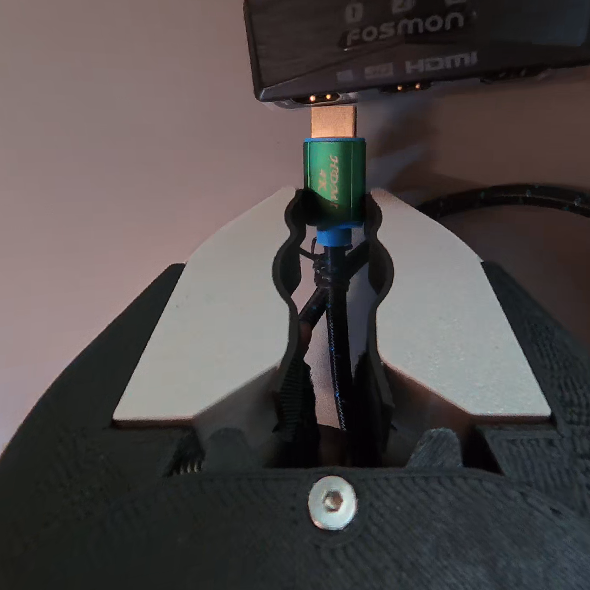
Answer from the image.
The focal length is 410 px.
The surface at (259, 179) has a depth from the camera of 162 mm.
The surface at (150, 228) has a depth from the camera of 186 mm.
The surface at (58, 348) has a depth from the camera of 217 mm.
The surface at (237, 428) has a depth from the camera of 72 mm.
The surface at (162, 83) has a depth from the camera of 171 mm.
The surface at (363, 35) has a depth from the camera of 98 mm.
